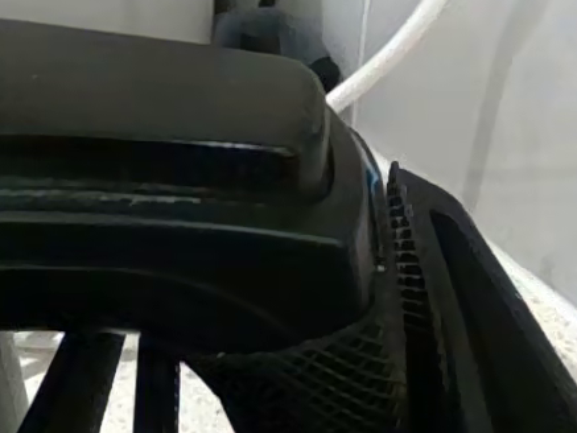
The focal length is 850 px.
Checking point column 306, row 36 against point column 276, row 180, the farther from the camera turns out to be point column 306, row 36.
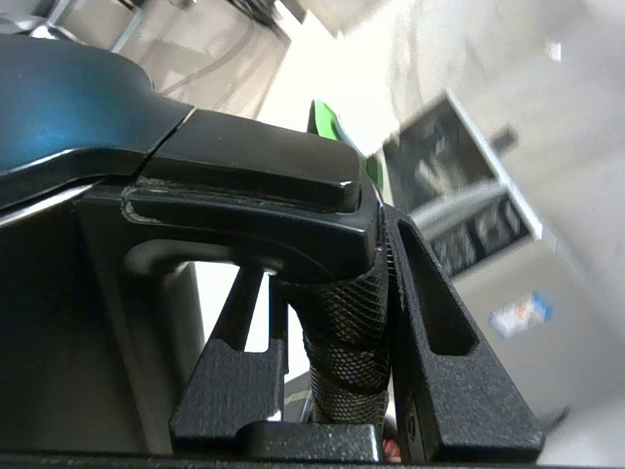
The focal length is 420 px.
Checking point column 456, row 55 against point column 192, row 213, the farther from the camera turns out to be point column 456, row 55.
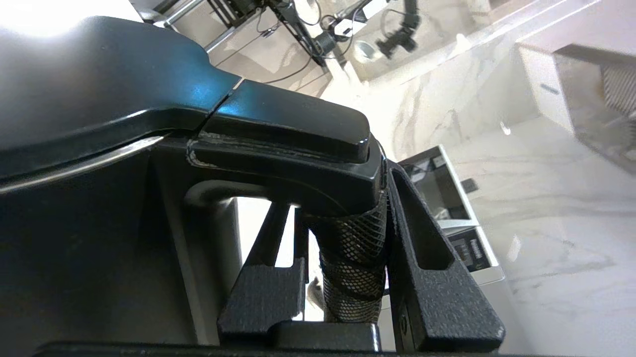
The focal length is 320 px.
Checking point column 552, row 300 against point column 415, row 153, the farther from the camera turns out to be point column 415, row 153.
